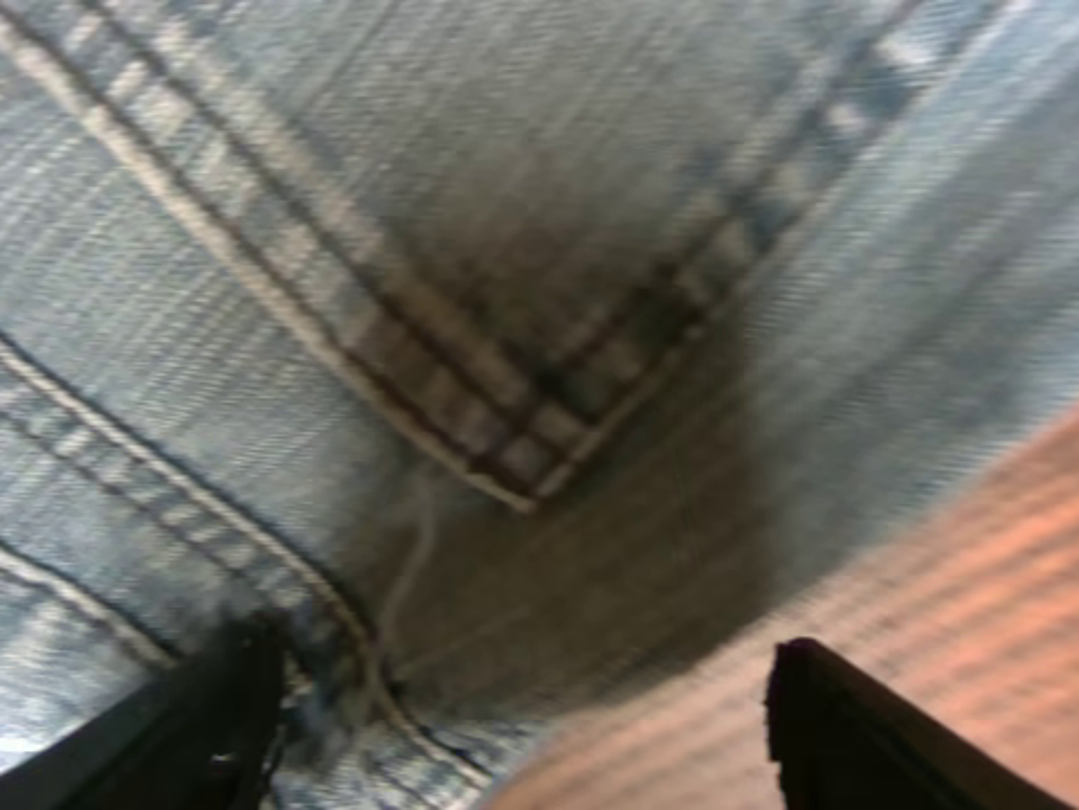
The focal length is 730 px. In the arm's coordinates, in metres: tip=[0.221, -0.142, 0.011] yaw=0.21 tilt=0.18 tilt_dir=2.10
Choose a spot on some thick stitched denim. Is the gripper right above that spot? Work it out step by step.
Thick stitched denim: at (165, 374)
Where the gripper would land: (531, 600)
Error right in the picture ≈ -0.050 m
Error up in the picture ≈ 0.035 m
Picture right, in the arm's axes = (cos(yaw), sin(yaw)) = (cos(0.21), sin(0.21)) = (0.978, 0.208)
Picture up, in the arm's axes = (-sin(yaw), cos(yaw)) = (-0.208, 0.978)
Move = error right × picture right + error up × picture up = -0.050 × (0.978, 0.208) + 0.035 × (-0.208, 0.978) = (-0.056, 0.024) m
Goal = tip + move = (0.221, -0.142) + (-0.056, 0.024) = (0.165, -0.118) m
Distance to move = √((-0.056)² + 0.024²) = 0.061 m
Lined up (within 0.02 m)? 0.061 ≥ 0.02, so no
